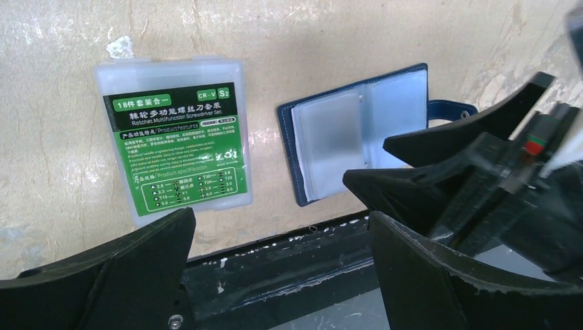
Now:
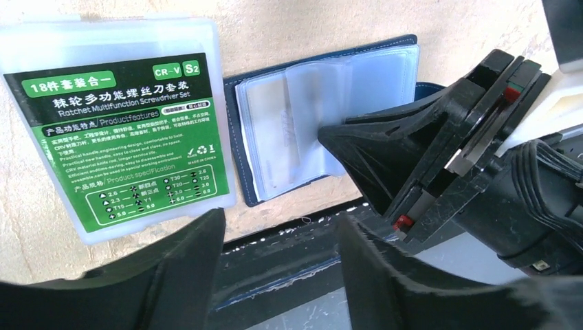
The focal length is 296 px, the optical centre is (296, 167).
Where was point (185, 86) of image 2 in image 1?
[218, 106]
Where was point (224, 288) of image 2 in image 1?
[239, 288]
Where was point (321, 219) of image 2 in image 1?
[326, 229]
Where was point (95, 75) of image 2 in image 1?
[158, 97]
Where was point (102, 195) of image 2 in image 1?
[153, 186]
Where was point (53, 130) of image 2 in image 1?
[127, 135]
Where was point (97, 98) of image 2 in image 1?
[157, 113]
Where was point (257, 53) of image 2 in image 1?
[272, 85]
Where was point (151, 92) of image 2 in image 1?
[194, 109]
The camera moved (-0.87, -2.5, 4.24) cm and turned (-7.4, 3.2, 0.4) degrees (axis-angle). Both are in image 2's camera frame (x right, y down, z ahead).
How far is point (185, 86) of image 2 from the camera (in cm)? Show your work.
Match in image 1: (218, 106)
Lens distortion: small
Corrected for the turn = (218, 106) rotated by (7.4, -3.2, -0.4) degrees = (196, 64)
Parallax in y = 64 - 86 = -22 px
Pixels from centre = 64 - 167 = -103 px
Depth = (focal length * move down - pixels from centre * move ahead) / parallax = (296 * (-2.5) - (-103) * 4.24) / (-22) = (-740 - (-436.72)) / (-22) = -303.28 / (-22) = 13.8 cm
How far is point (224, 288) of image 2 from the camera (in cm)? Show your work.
Match in image 1: (239, 288)
Lens distortion: small
Corrected for the turn = (239, 288) rotated by (7.4, -3.2, -0.4) degrees = (225, 247)
Parallax in y = 247 - 288 = -41 px
Pixels from centre = 247 - 167 = 80 px
Depth = (focal length * move down - pixels from centre * move ahead) / parallax = (296 * (-2.5) - 80 * 4.24) / (-41) = (-740 - 339.2) / (-41) = -1079.2 / (-41) = 26.3 cm
